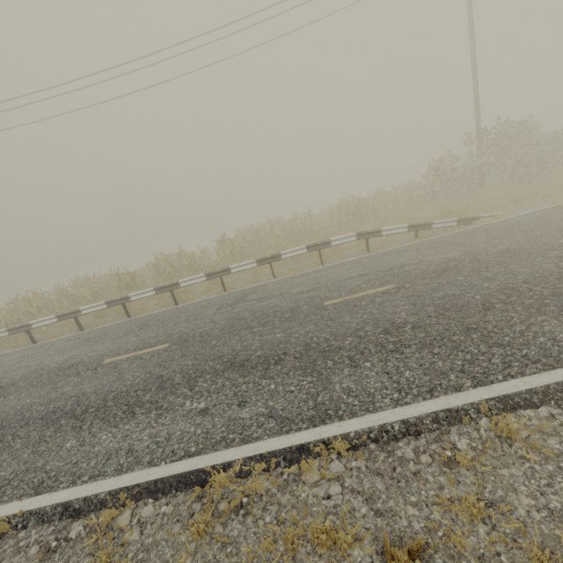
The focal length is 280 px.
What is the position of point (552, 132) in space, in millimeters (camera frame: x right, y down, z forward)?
(16073, -8831, 16672)

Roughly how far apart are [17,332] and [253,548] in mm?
12988

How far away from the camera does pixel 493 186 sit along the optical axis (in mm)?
16219

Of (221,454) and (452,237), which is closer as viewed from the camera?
(221,454)

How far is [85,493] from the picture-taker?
12.2ft

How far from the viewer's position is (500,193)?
47.3 ft

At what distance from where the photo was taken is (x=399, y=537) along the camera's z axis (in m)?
2.54

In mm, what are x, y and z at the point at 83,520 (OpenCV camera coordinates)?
(-2466, 2970, 3500)

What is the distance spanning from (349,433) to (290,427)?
2.58 ft

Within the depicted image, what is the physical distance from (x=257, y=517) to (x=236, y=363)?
109 inches

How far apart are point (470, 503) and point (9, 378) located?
35.6 feet

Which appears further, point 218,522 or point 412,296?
point 412,296

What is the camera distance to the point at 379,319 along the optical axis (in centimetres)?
564

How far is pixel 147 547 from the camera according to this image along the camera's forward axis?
3.03m

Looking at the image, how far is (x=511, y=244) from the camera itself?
7402 mm

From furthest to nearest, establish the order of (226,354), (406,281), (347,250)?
(347,250), (406,281), (226,354)

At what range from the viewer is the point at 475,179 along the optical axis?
51.9 feet

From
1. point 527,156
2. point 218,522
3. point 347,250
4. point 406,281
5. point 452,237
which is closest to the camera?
point 218,522

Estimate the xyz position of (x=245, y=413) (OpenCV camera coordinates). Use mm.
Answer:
(-537, 1997, 4246)

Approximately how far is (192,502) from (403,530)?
2.32 m

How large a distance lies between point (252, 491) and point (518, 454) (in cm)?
290

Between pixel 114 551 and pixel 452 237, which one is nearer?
pixel 114 551

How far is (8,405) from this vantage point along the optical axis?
253 inches
